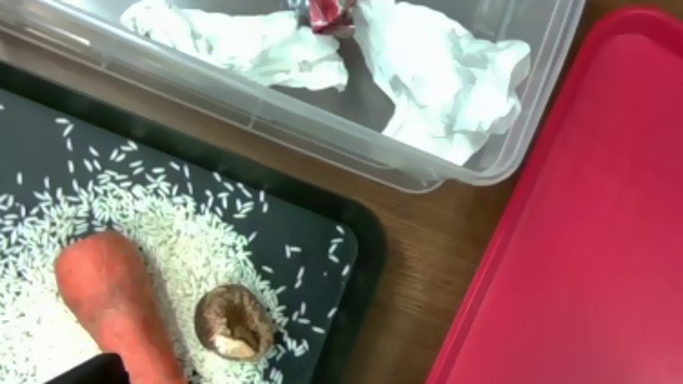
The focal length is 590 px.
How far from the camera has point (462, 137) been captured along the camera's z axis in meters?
0.296

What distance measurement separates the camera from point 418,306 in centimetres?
34.7

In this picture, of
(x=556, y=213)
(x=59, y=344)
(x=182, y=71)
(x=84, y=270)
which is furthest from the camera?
(x=556, y=213)

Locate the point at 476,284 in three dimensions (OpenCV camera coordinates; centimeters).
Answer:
(8.0, 5.4, 34.0)

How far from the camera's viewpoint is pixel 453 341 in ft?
1.095

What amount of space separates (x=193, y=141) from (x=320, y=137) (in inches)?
2.71

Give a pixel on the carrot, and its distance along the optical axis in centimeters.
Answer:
[131, 328], 30.0 centimeters

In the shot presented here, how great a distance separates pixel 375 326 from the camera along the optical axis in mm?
343

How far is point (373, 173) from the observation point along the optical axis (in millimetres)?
348

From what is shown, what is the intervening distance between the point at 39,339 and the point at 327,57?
0.208 m

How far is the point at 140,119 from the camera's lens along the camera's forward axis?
13.14 inches

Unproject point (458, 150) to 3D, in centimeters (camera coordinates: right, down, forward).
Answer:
(6.1, -2.2, 29.8)

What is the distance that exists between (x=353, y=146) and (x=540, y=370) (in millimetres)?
176

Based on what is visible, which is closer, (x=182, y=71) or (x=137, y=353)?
(x=182, y=71)

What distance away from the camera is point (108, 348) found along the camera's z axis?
0.993 ft

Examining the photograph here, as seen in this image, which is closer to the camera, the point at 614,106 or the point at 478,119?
the point at 478,119

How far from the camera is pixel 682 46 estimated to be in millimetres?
368

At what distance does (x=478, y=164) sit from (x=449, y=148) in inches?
1.39
